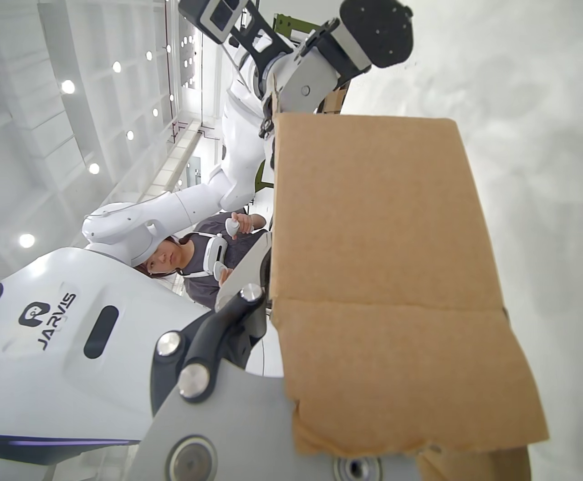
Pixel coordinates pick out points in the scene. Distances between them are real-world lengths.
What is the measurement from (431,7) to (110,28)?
647.1cm

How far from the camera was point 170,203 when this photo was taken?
1.599ft

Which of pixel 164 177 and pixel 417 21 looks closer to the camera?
pixel 417 21

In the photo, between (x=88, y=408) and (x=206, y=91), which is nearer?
(x=88, y=408)

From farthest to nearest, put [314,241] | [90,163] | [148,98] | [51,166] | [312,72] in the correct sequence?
1. [148,98]
2. [90,163]
3. [51,166]
4. [312,72]
5. [314,241]

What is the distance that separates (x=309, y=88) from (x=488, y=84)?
0.603 ft

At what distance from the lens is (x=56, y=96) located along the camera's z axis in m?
3.380

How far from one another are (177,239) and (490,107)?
0.985m

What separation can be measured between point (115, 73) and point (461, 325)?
6.619 m

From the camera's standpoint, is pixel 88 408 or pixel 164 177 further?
pixel 164 177

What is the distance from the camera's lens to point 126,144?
5.136m

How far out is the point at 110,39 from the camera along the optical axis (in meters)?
4.065

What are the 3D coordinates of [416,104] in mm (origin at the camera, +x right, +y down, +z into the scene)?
(189, -177, 294)

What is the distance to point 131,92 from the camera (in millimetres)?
4959

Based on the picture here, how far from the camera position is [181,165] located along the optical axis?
244.36 inches

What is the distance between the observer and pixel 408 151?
93 mm

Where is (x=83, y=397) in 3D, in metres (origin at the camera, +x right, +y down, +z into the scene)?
(-0.239, 0.202, 0.233)

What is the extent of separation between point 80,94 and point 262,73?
225.86 inches

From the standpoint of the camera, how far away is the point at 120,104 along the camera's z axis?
4721 mm

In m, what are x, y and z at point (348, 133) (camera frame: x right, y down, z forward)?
(0.029, -0.044, 0.098)

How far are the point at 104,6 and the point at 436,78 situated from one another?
21.323ft

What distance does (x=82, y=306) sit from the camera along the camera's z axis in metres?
0.270

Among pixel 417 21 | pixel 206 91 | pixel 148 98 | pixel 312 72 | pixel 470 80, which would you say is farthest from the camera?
pixel 206 91
